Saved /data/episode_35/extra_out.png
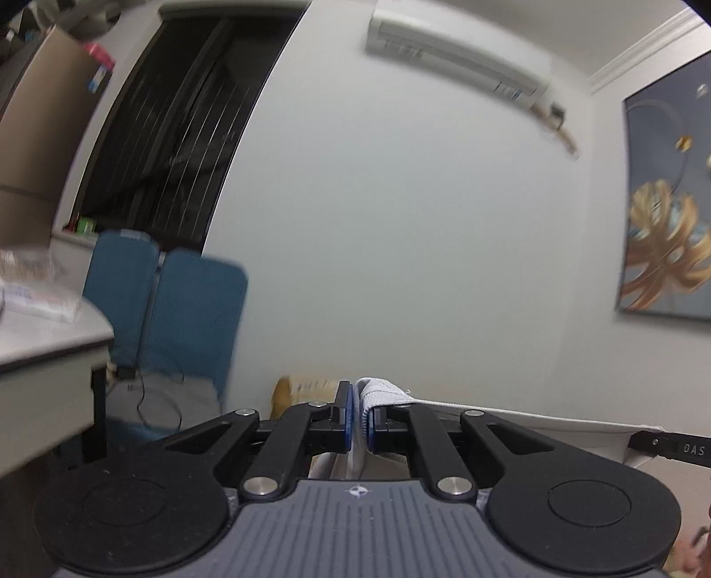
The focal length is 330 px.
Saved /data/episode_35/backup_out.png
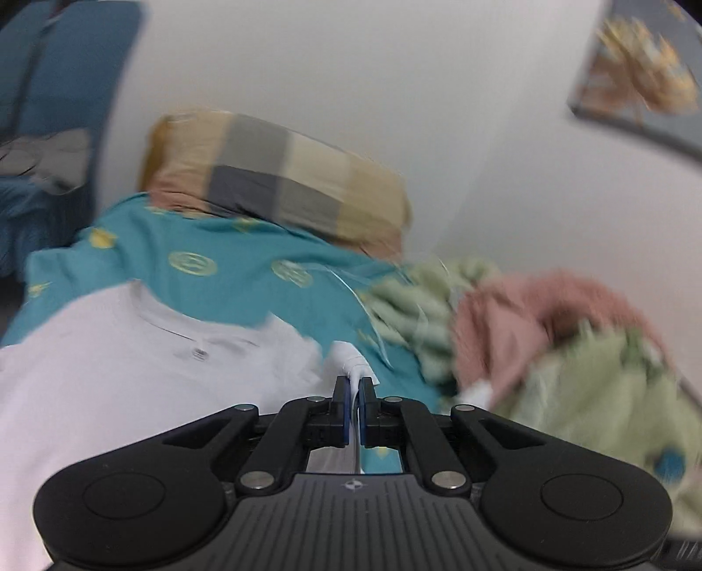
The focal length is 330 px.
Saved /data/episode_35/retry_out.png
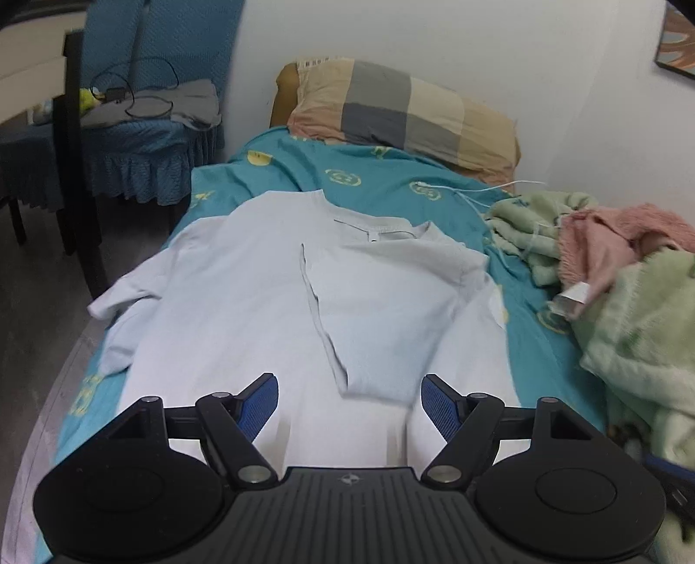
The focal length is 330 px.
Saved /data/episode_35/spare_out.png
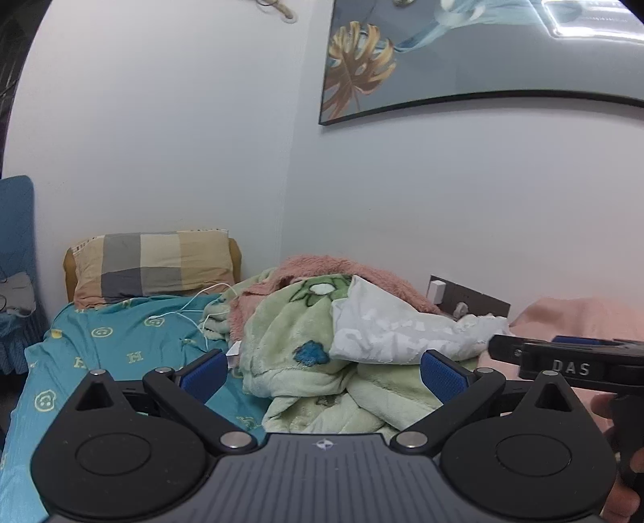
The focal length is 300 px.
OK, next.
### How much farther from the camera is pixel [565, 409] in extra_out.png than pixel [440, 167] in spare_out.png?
37.1 cm

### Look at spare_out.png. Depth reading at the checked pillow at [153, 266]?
105.8 cm

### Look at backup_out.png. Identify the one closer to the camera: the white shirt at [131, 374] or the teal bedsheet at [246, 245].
the white shirt

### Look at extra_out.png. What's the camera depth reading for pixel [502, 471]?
6.3 cm

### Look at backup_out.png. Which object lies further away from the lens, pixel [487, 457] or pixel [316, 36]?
pixel [316, 36]

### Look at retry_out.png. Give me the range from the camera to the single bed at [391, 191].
61.2 cm

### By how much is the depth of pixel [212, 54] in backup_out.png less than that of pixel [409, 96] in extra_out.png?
49.0 cm

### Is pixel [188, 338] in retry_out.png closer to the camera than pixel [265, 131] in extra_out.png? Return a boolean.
true

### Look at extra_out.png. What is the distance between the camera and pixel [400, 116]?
118.3 cm

